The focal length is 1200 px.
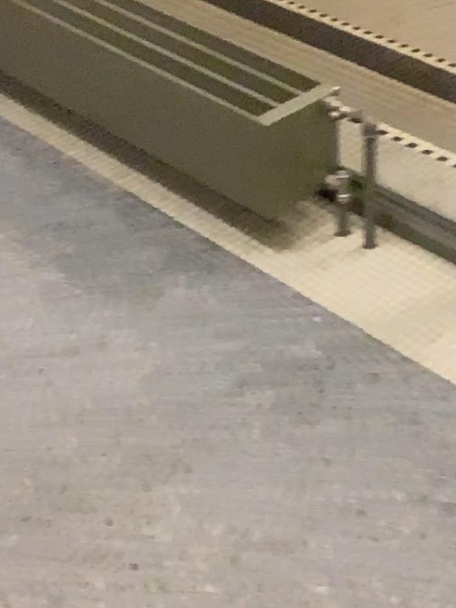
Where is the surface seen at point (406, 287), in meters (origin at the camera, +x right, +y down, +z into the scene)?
(0.33, -0.03, 2.20)

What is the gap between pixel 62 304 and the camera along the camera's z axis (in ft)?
7.24

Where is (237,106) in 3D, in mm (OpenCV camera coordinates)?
(17, -366, 2206)

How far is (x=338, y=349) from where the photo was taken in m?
2.07

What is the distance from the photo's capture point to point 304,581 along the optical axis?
169cm

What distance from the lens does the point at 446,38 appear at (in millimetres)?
3024

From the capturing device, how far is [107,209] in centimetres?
245

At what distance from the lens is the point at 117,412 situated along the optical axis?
1.97m

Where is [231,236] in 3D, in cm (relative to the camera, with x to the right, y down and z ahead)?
(1, -13, 234)

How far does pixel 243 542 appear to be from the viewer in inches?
69.0

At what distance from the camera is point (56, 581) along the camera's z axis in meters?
1.71

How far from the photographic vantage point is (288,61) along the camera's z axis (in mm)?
3012
